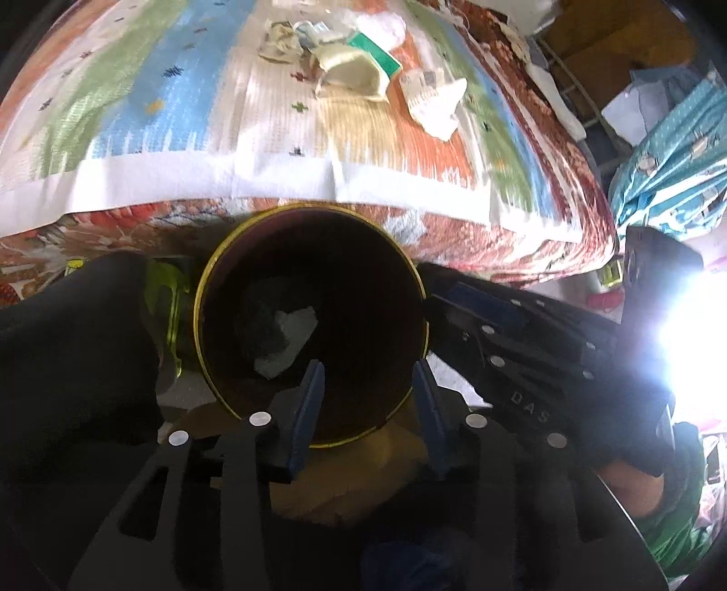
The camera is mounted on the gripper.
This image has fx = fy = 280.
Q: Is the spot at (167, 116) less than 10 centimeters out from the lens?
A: no
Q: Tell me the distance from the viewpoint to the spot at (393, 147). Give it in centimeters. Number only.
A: 27.0
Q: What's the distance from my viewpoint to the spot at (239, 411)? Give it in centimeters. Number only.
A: 21.4
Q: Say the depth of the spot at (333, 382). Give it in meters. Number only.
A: 0.404
